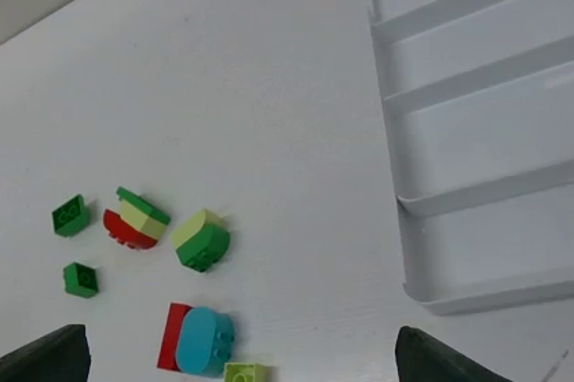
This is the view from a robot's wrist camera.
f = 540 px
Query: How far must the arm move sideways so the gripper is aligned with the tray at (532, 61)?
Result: right: 22.1 centimeters
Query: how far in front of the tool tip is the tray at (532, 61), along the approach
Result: 32.6 centimeters
